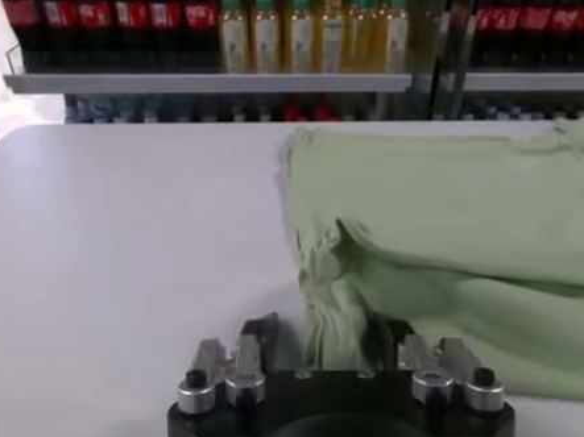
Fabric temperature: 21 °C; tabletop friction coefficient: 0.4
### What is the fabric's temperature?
The fabric's temperature is 21 °C.

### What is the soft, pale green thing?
It is a piece of cloth, possibly a garment.

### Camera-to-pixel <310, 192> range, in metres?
0.348 m

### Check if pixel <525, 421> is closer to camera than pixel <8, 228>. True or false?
true

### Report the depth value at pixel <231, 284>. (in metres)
0.256 m

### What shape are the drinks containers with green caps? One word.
Cylindrical

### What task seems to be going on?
The gripper seems to be handling or folding a piece of cloth.

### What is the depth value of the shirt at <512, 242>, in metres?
0.288 m

